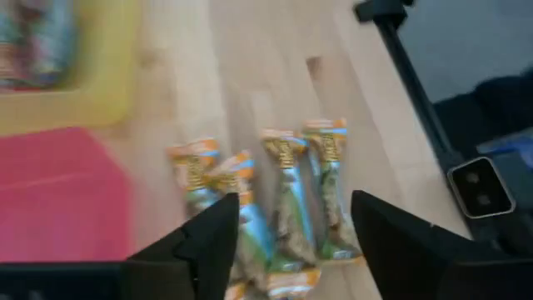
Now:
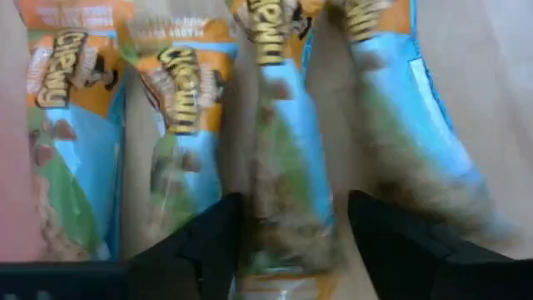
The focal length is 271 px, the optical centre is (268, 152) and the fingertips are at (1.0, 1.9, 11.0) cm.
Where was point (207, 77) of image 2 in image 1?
[241, 181]
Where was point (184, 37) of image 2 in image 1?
[228, 168]
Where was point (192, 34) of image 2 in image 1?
[231, 165]
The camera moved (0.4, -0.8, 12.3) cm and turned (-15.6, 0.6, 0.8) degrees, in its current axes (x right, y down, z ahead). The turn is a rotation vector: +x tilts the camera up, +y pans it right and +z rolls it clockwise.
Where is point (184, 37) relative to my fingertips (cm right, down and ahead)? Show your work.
Same point in image 1: (228, 168)
Lens distortion: small
Corrected for the turn = (228, 168) rotated by (15.6, -0.6, -0.8) degrees = (224, 94)
Disparity in y = 94 - 37 = 57 px
Pixels from centre = 94 - 152 = -58 px
Depth = (focal length × move down - pixels from centre × move ahead) / disparity = (271 × (-0.8) - (-58) × 12.3) / 57 = (-216.8 - (-713.4)) / 57 = 496.6 / 57 = 8.7 cm
Right of the camera = (x - centre x) × depth / focal length = (184 - 268) × 8.7 / 271 = -2.7 cm
Down from the camera = (y - centre y) × depth / focal length = (37 - 152) × 8.7 / 271 = -3.7 cm
Offset = (right, down, depth) - fingertips = (-2.7, -3.7, 8.7) - (1.0, 1.9, 11.0) = (-3.7, -5.6, -2.3) cm
Is that point where the fingertips would close? no
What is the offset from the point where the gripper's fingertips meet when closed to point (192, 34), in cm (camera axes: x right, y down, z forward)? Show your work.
Same point in image 1: (231, 165)
Lens distortion: small
Corrected for the turn = (231, 165) rotated by (15.6, -0.6, -0.8) degrees = (227, 91)
Disparity in y = 91 - 34 = 57 px
Pixels from centre = 91 - 152 = -61 px
Depth = (focal length × move down - pixels from centre × move ahead) / disparity = (271 × (-0.8) - (-61) × 12.3) / 57 = (-216.8 - (-750.3)) / 57 = 533.5 / 57 = 9.4 cm
Right of the camera = (x - centre x) × depth / focal length = (192 - 268) × 9.4 / 271 = -2.6 cm
Down from the camera = (y - centre y) × depth / focal length = (34 - 152) × 9.4 / 271 = -4.1 cm
Offset = (right, down, depth) - fingertips = (-2.6, -4.1, 9.4) - (1.0, 1.9, 11.0) = (-3.6, -6.0, -1.6) cm
Is that point where the fingertips would close? no
